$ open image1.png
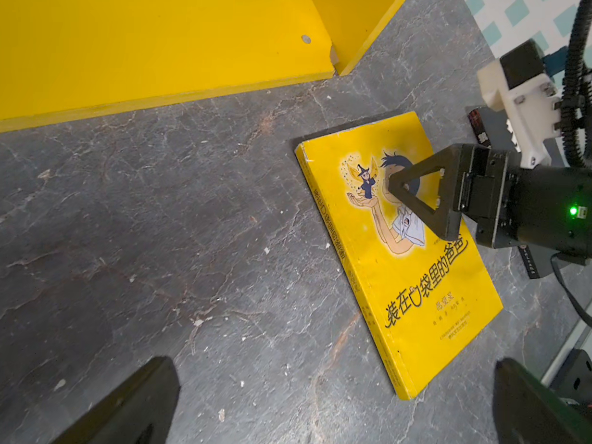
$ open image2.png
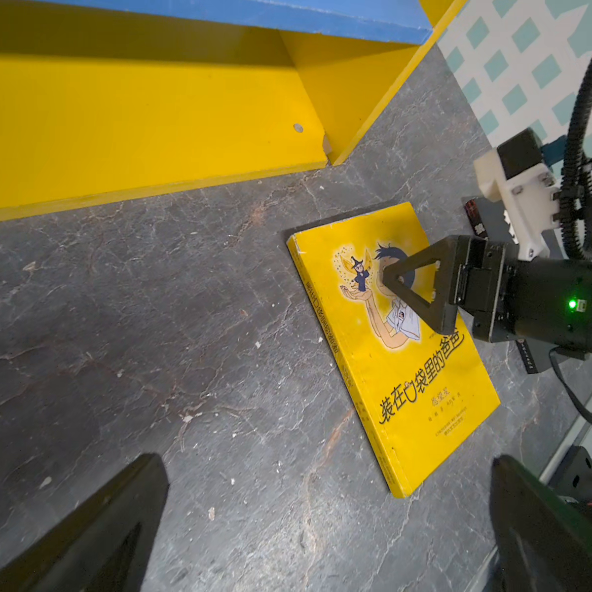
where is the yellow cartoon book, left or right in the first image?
right
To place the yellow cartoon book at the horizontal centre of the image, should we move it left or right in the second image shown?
left
